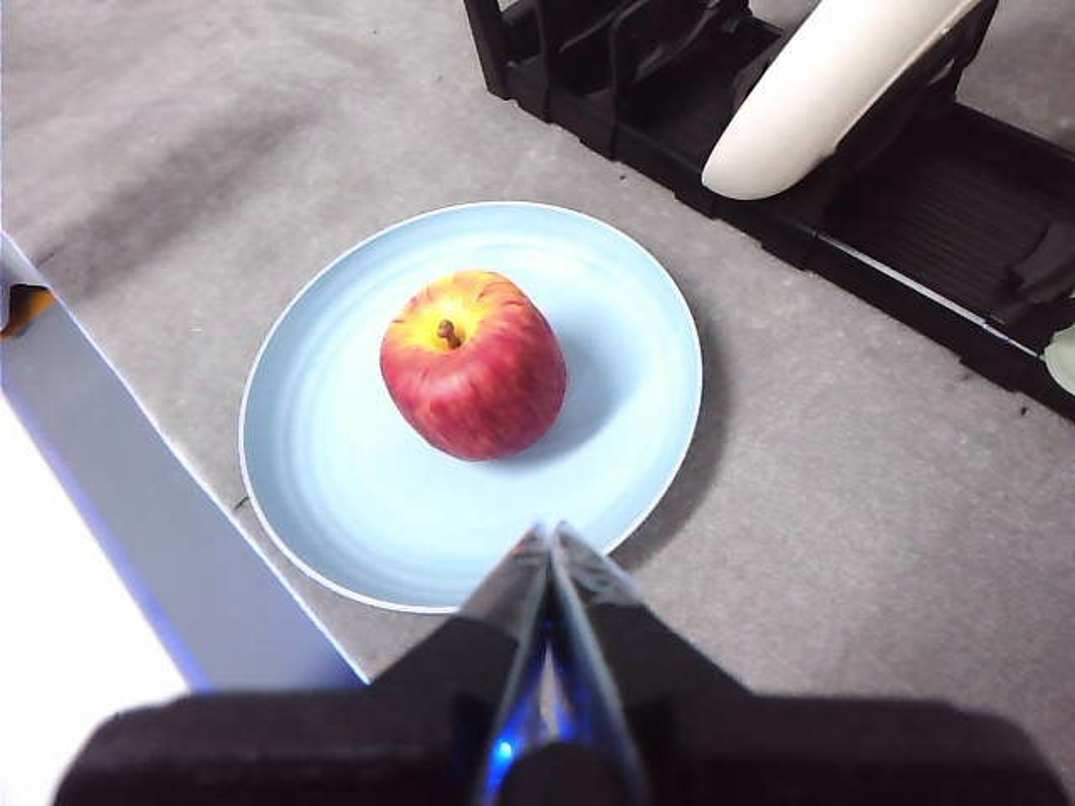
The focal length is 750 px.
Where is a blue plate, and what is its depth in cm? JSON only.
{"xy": [335, 487], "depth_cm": 32.8}
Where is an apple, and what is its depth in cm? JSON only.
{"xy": [474, 365], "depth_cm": 27.3}
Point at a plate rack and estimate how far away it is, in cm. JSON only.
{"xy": [941, 202], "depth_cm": 35.3}
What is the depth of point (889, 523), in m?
0.288
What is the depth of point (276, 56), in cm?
49.5
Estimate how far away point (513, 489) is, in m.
0.318
